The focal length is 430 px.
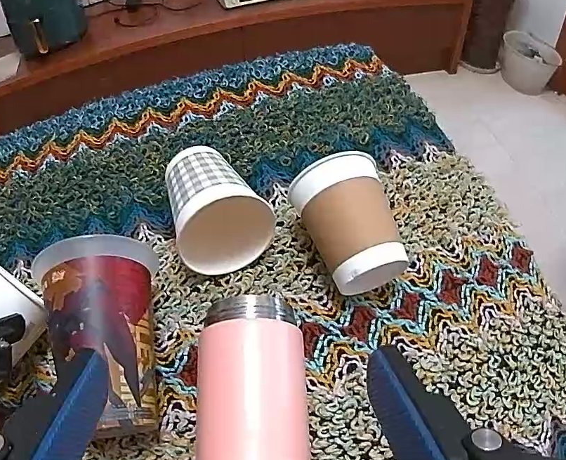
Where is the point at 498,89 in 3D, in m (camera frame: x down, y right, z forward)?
(-0.564, 0.884, 1.537)

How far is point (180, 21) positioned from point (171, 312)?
3.611 feet

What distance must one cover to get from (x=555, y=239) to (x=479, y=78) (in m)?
0.78

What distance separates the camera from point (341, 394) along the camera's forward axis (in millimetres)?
271

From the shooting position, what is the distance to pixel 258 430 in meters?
0.20

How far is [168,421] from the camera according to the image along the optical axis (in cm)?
26.0

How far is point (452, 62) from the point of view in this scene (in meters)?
1.53

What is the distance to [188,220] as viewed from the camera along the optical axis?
0.28 meters

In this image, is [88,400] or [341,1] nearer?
[88,400]

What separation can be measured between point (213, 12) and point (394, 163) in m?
1.03

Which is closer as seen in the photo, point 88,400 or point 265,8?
point 88,400

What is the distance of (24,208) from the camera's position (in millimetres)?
365

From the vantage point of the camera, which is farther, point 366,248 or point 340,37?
point 340,37

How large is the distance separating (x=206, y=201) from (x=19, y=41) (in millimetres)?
1171

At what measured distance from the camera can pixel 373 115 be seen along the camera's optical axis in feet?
1.40

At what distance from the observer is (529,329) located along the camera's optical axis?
0.29 m

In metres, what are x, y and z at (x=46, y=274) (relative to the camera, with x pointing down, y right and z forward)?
(0.028, -0.147, 0.242)

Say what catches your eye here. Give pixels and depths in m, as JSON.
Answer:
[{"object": "pink tumbler", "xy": [249, 388], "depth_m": 0.216}]
